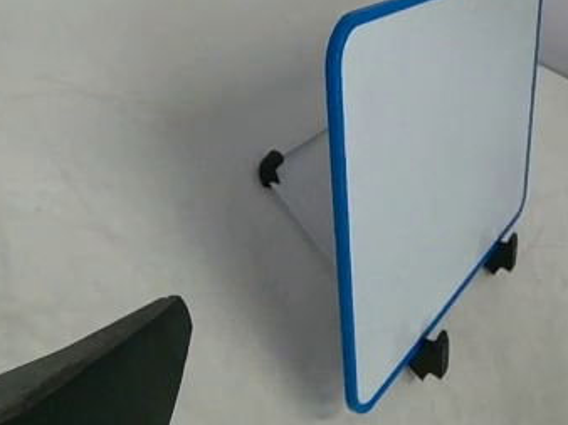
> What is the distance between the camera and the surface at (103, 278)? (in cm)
33.1 cm.
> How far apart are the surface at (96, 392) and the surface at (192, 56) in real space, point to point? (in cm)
35.2 cm.
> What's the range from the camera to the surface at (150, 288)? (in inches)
13.5 in.
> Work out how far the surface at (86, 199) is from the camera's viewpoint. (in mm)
344 mm.
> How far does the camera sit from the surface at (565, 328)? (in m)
0.567 m.
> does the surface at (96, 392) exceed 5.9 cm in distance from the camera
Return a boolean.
True
